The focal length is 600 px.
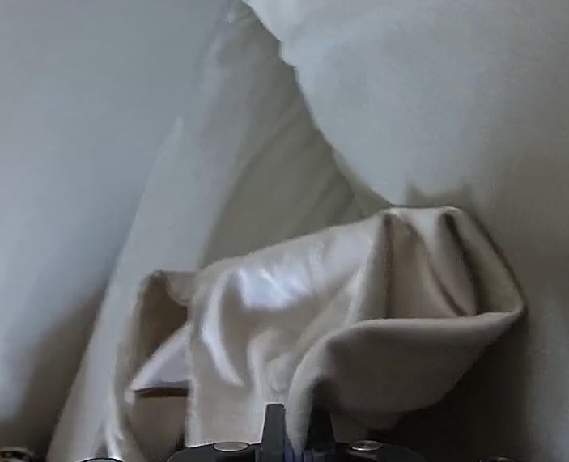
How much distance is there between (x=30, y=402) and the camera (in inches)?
30.62

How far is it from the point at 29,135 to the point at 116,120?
4.24 inches

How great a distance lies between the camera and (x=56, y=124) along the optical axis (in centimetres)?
58.1

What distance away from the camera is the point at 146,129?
1.868ft

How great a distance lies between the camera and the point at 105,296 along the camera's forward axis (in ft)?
2.018

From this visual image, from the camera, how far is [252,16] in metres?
0.438

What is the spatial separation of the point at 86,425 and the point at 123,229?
0.210 m

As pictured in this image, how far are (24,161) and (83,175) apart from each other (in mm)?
75

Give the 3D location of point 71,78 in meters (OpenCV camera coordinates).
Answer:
(-0.210, -0.154, 0.557)

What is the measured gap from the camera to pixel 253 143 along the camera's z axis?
37.1 centimetres

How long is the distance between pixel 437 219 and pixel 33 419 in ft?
2.648

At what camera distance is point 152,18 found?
1.695 ft

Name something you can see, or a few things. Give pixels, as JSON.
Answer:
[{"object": "garment", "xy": [332, 324]}]

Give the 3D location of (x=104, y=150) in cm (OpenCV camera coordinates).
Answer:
(-18.1, -8.4, 58.6)

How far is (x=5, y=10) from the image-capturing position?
1.758ft
